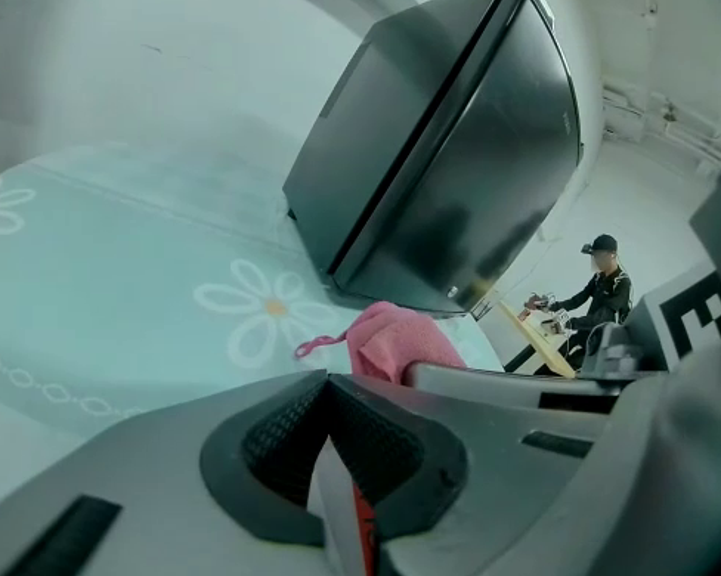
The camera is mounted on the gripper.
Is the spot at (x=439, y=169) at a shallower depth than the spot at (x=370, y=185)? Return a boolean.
True

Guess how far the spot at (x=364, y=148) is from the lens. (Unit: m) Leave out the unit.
0.258

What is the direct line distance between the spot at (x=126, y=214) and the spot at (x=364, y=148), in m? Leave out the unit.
0.310

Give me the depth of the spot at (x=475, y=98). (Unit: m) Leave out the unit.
0.165

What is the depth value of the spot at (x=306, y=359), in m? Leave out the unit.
0.200

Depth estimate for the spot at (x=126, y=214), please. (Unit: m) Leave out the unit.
0.164

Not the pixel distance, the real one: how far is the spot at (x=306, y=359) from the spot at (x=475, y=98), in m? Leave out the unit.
0.302

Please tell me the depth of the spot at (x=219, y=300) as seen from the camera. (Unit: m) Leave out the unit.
0.185

